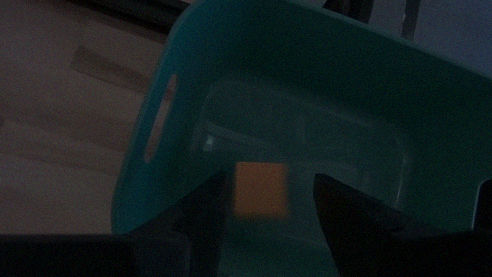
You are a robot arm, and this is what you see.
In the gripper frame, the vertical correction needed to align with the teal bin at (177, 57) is 5.1 centimetres up.
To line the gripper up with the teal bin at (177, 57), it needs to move 4.6 centimetres to the left.
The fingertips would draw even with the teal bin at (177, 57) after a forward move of 3.2 centimetres.
